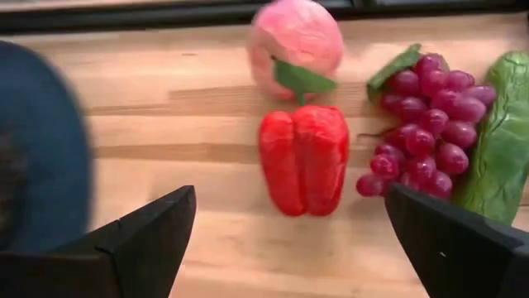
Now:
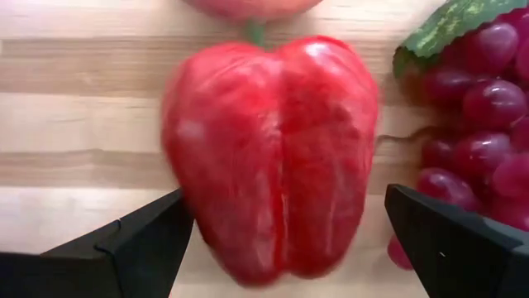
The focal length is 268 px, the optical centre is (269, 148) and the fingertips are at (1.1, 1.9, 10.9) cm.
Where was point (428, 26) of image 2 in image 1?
[380, 73]
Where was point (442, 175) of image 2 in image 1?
[388, 146]
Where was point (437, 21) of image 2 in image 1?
[383, 71]
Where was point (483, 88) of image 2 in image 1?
[401, 101]
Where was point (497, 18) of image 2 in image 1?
[406, 68]
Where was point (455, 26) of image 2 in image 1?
[388, 73]
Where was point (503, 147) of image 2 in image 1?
[413, 130]
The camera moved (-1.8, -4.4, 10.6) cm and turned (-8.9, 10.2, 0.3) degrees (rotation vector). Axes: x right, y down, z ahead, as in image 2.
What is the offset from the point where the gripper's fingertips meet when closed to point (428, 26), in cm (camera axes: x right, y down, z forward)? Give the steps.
In image 1: (380, 73)
Lens distortion: small
With the camera's turn undone = (380, 73) rotated by (8.9, -10.2, -0.3) degrees = (331, 31)
Parallax in x = 331 - 428 = -97 px
Pixels from centre = 331 - 269 = 62 px
Depth = (focal length * move right - pixels from centre * move ahead) / parallax = (268 * (-1.8) - 62 * 10.6) / (-97) = (-482.4 - 657.2) / (-97) = -1139.6 / (-97) = 11.7 cm
Right of the camera = (x - centre x) * depth / focal length = (428 - 269) * 11.7 / 268 = 6.9 cm
Down from the camera = (y - centre y) * depth / focal length = (26 - 148) * 11.7 / 268 = -5.3 cm
From the fingertips = (right, down, depth) - fingertips = (6.9, -5.3, 11.7) - (1.1, 1.9, 10.9) = (5.8, -7.2, 0.8) cm
Between the fingers? no
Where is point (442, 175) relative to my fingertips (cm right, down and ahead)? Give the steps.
In image 1: (388, 146)
Lens distortion: small
With the camera's turn undone = (388, 146) rotated by (8.9, -10.2, -0.3) degrees = (335, 105)
Parallax in x = 335 - 442 = -107 px
Pixels from centre = 335 - 269 = 66 px
Depth = (focal length * move right - pixels from centre * move ahead) / parallax = (268 * (-1.8) - 66 * 10.6) / (-107) = (-482.4 - 699.6) / (-107) = -1182 / (-107) = 11.0 cm
Right of the camera = (x - centre x) * depth / focal length = (442 - 269) * 11.0 / 268 = 7.1 cm
Down from the camera = (y - centre y) * depth / focal length = (175 - 148) * 11.0 / 268 = 1.1 cm
From the fingertips = (right, down, depth) - fingertips = (7.1, 1.1, 11.0) - (1.1, 1.9, 10.9) = (6.0, -0.8, 0.1) cm
Between the fingers? no
